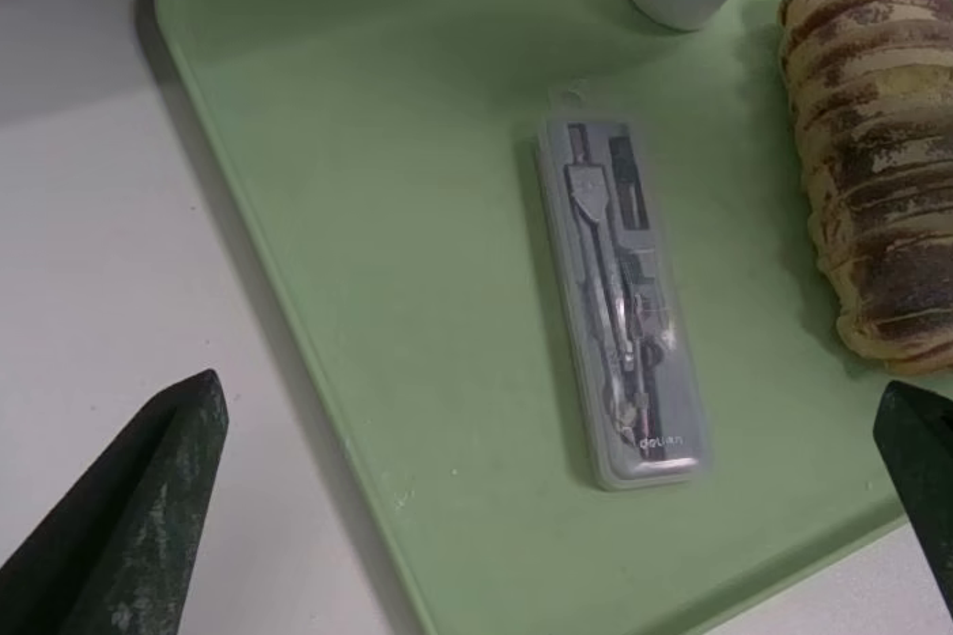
Please work out how wide the compass case is.
Options: 21.5 centimetres | 6.3 centimetres | 3.4 centimetres | 11.6 centimetres
3.4 centimetres
What's the overall length of the compass case?
Options: 24.6 centimetres | 12.1 centimetres
12.1 centimetres
what depth is the compass case at
Options: 46.3 centimetres | 78.6 centimetres | 133.3 centimetres | 27.3 centimetres
27.3 centimetres
For the log: distance between the compass case at pixel (624, 303) and the bread roll at pixel (904, 167)?
Options: 10.1 centimetres | 21.9 centimetres
10.1 centimetres
